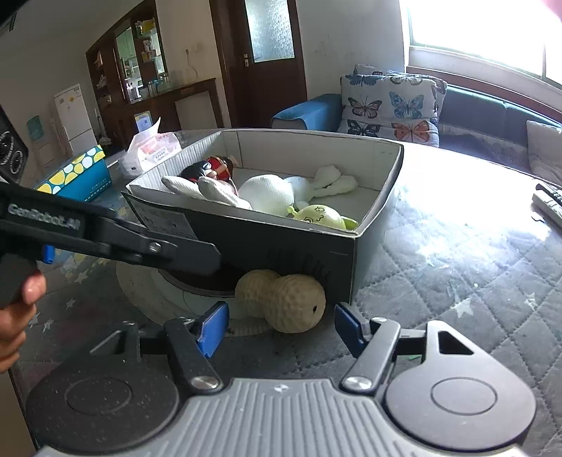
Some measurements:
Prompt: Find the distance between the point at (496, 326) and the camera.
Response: Close to 15.1 cm.

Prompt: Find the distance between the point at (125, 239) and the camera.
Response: Close to 9.6 cm.

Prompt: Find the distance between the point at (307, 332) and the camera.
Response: Close to 18.5 cm.

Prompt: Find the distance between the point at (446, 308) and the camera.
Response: Close to 17.8 cm.

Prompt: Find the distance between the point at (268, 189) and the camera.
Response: Close to 24.0 cm.

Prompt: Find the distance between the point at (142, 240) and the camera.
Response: Close to 10.9 cm.

